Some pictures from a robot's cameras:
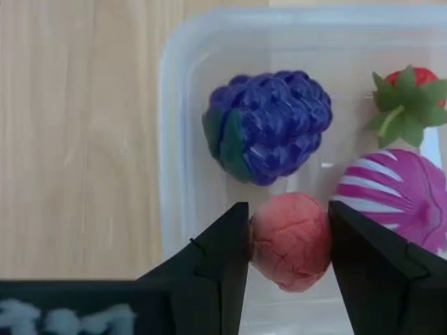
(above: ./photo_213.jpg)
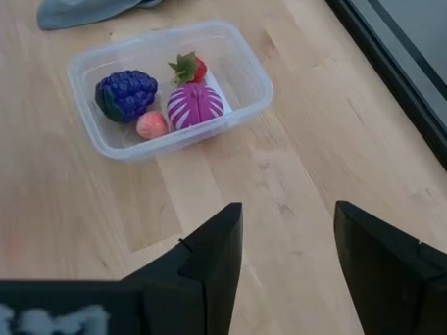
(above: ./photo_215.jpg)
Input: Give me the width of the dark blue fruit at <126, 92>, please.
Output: 0.057 m.
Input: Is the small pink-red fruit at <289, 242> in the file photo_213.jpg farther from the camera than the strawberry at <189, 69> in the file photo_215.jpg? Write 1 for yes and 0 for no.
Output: 0
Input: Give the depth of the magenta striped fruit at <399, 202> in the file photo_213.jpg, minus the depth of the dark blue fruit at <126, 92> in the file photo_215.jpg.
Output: -0.167 m.
